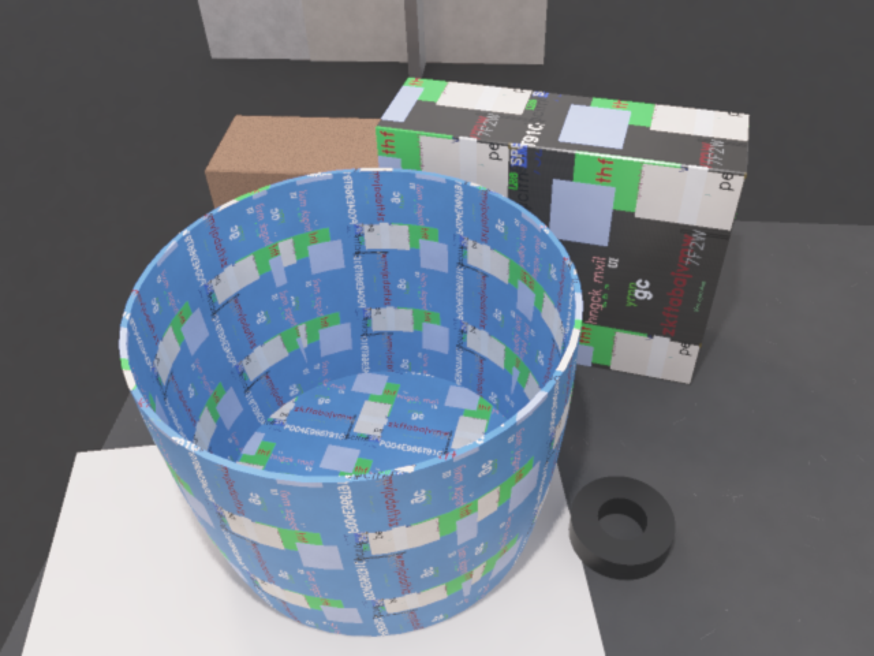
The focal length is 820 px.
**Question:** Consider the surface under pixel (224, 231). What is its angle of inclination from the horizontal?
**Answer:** 90°.

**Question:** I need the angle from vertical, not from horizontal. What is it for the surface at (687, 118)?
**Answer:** 90°.

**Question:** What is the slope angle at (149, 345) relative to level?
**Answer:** 89°.

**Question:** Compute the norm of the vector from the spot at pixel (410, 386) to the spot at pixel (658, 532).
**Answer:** 0.220 m.

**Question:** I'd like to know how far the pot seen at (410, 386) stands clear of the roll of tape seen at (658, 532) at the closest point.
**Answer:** 0.019 m.

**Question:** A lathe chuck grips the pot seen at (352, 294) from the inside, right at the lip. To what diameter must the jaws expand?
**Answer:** 0.246 m.

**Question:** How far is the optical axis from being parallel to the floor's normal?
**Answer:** 46°.

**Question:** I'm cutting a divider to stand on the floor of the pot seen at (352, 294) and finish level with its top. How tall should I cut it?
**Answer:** 0.179 m.

